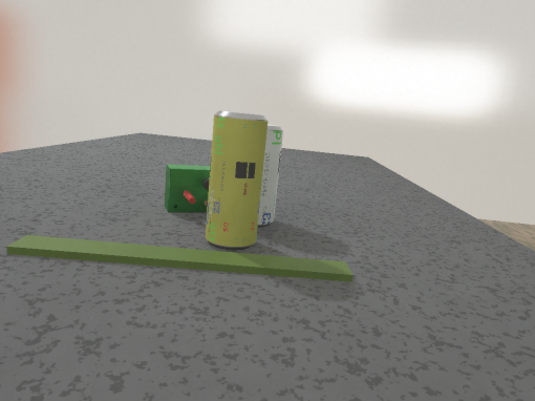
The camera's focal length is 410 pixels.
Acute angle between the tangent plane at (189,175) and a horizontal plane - 90°
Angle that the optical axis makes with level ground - 12°
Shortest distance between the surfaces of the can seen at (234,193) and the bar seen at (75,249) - 2.0 cm
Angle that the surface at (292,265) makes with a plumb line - 89°
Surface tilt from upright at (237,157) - 0°
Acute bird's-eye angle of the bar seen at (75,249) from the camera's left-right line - 2°
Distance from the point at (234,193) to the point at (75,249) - 14.8 cm
